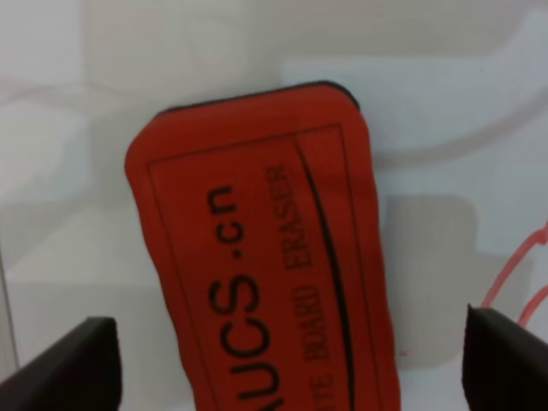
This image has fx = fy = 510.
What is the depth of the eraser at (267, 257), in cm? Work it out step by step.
Physical size ≈ 5.4 cm
Endpoints: (157, 272), (380, 243)
Apparent size = √((380 - 157)² + (272 - 243)²) = 225 px
Depth = focal length × physical size / apparent size = 510 × 5.4 / 225 = 12.2 cm
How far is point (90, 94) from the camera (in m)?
0.130
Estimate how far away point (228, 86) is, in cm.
13.0
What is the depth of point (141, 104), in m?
0.131
